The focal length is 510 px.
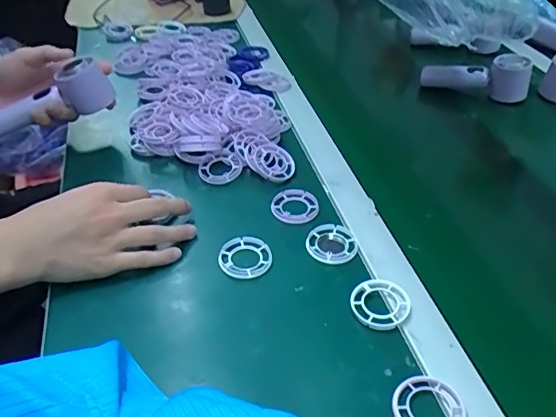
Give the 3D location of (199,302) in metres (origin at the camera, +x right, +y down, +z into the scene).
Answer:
(-0.076, 0.091, 0.494)

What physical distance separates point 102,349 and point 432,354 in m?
0.28

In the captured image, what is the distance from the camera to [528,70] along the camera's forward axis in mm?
764

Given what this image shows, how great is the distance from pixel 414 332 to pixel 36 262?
34.2 centimetres

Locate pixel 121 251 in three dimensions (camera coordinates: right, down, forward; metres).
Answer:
(-0.149, 0.041, 0.489)

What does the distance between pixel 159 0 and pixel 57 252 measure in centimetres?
98.3

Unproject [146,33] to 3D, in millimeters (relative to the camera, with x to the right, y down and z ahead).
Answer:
(-277, -369, 1080)

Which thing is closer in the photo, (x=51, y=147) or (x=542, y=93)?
(x=542, y=93)

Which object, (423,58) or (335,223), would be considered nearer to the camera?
(335,223)

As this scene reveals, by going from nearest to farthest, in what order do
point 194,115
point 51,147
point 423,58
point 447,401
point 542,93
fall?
point 447,401 → point 194,115 → point 542,93 → point 423,58 → point 51,147

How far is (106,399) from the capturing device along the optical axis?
0.26 m

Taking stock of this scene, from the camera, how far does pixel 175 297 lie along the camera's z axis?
0.50 metres

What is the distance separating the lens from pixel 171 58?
95.8 cm

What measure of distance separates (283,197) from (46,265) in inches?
10.40

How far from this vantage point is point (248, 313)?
0.48 m

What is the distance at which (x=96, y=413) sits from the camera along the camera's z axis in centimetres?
24.5

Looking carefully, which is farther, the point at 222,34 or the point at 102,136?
the point at 222,34

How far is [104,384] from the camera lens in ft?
0.86

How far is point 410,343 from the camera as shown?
44.4 cm

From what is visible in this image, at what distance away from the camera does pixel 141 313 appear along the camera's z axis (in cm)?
49.9

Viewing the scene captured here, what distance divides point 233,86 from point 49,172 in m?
0.59

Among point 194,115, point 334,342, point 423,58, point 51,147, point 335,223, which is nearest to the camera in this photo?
point 334,342

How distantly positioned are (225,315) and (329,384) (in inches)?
4.71
